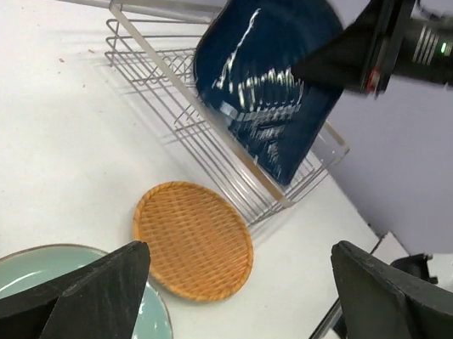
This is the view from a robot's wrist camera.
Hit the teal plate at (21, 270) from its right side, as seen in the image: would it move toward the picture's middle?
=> No.
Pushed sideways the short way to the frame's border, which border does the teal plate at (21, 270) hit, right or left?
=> Left.
